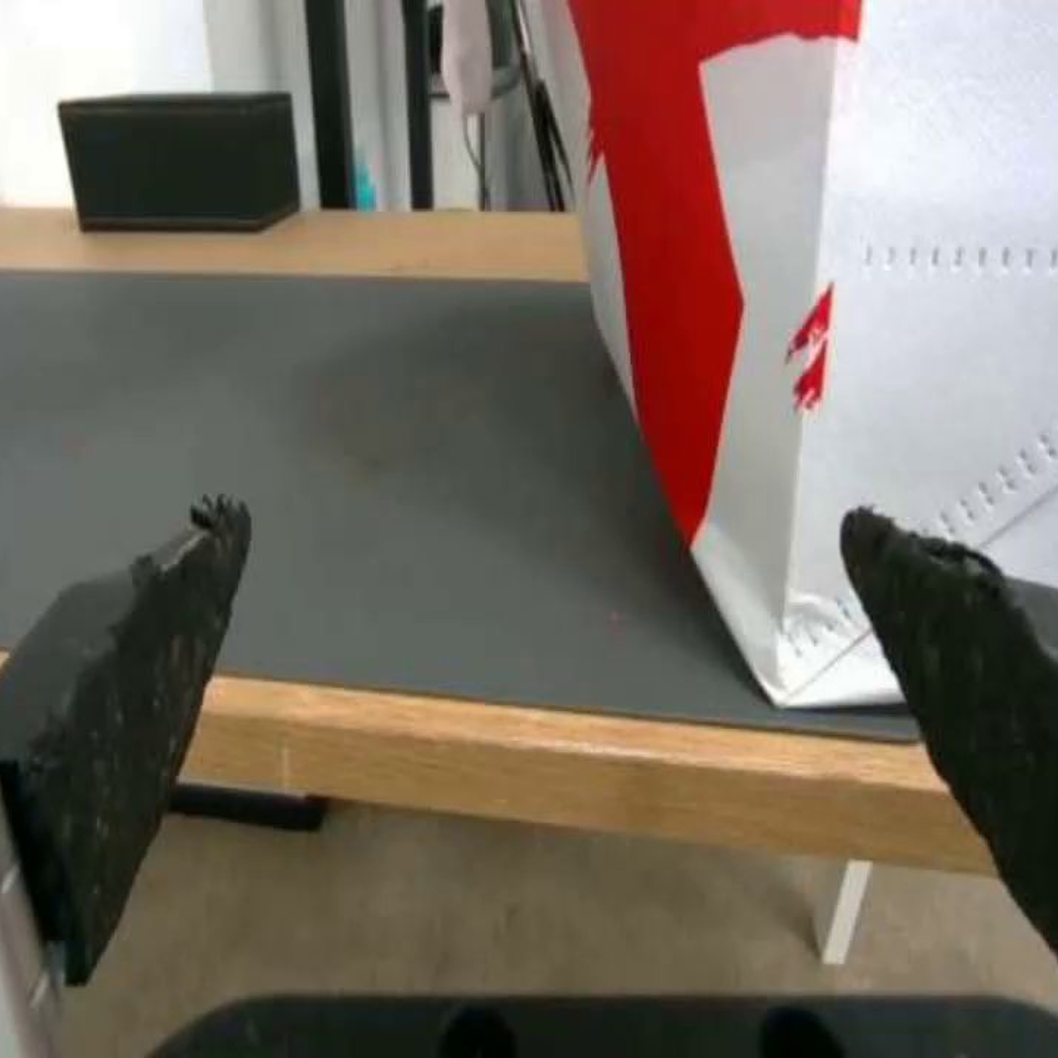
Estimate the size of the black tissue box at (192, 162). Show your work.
Physical span ≈ 22.8 cm
Edges: (69, 164), (295, 161)
Apparent span = √((295 − 69)² + (164 − 161)²) = 226 px
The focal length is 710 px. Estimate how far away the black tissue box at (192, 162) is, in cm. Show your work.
Depth = focal length × physical span / apparent span = 710 × 22.8 / 226 = 71.6 cm
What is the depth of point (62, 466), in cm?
34.6
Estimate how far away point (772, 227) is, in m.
0.185
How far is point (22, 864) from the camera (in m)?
0.074
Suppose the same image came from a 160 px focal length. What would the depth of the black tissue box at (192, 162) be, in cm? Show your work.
Depth = focal length × physical span / apparent span = 160 × 22.8 / 226 = 16.1 cm
